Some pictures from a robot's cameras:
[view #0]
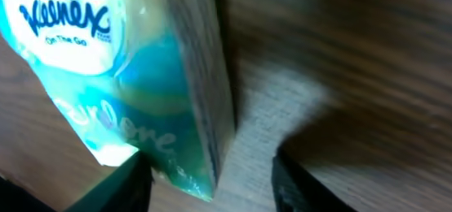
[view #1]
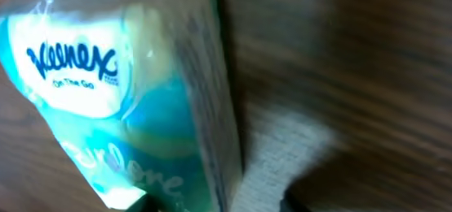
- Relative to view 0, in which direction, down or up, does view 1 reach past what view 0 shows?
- Up
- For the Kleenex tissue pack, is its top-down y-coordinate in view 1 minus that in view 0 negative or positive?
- Positive
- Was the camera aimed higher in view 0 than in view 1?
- No
